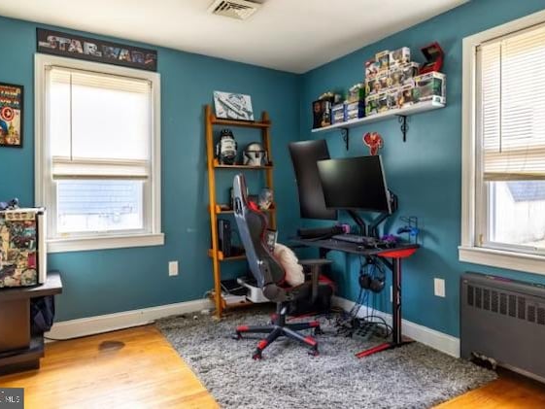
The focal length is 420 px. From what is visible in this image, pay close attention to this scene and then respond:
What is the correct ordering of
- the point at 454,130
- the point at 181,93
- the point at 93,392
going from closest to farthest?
the point at 93,392, the point at 454,130, the point at 181,93

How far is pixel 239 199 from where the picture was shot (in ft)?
8.86

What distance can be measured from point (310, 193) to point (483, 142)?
148 centimetres

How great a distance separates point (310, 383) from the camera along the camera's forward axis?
2381 millimetres

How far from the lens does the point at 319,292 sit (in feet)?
10.5

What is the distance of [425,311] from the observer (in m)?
3.00

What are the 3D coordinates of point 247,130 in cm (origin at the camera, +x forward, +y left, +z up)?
(390, 24, 69)

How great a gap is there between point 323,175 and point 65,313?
223 centimetres

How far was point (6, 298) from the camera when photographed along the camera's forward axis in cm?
247

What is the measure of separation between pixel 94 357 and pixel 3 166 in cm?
145

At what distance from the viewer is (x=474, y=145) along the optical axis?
2.67 m

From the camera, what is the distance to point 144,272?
134 inches

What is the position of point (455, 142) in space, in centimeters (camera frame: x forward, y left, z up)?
(277, -121, 41)

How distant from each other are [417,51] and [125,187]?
8.08ft

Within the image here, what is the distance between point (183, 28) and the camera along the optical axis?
10.1 ft

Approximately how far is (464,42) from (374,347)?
210cm

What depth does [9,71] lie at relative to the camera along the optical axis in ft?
9.48

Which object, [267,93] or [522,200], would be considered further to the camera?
[267,93]

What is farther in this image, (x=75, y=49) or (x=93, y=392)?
(x=75, y=49)

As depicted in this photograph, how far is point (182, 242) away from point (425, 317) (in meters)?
2.03

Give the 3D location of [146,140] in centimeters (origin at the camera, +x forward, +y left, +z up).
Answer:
(341, 104, 53)

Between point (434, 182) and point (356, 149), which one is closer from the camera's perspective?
point (434, 182)

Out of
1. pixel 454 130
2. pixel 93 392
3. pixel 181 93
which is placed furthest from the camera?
pixel 181 93
